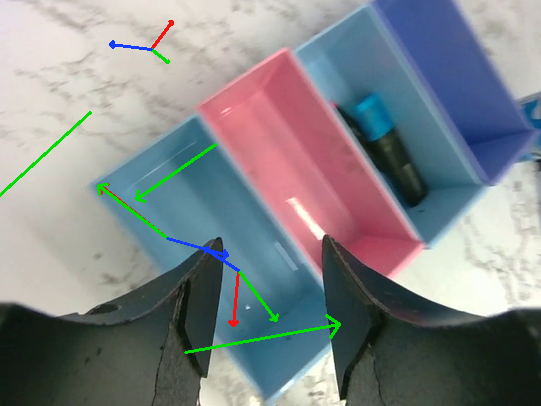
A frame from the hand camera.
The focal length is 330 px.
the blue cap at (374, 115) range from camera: 0.277 m
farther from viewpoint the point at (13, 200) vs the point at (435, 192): The point at (435, 192)
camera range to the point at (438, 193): 0.288 m
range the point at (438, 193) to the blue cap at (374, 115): 0.089 m
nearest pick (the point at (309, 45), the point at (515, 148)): The point at (309, 45)
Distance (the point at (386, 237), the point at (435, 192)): 0.069 m
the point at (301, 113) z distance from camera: 0.250 m
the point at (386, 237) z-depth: 0.266 m
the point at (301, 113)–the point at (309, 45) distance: 0.048 m
